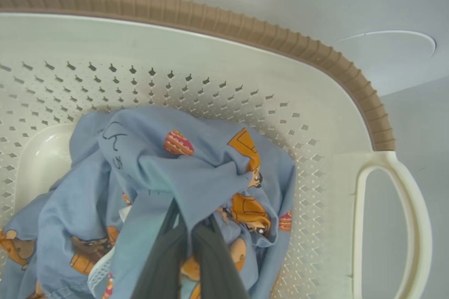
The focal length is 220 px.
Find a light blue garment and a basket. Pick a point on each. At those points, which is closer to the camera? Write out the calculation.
Light blue garment: pixel (157, 168), depth ≈ 9.9 cm
Basket: pixel (12, 71), depth ≈ 12.3 cm
Compare the depths: 9.9 < 12.3
Answer: light blue garment
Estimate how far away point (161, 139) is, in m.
0.12
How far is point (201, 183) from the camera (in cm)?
9.9
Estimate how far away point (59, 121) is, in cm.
18.6
